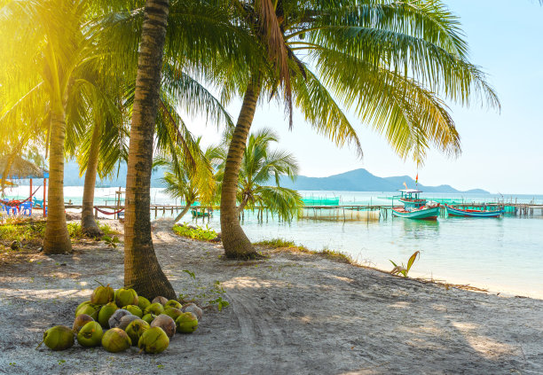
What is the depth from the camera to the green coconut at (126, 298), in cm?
360.7
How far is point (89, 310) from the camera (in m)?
3.408
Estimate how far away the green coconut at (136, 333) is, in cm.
306.2
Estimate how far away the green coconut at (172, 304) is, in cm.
379.3
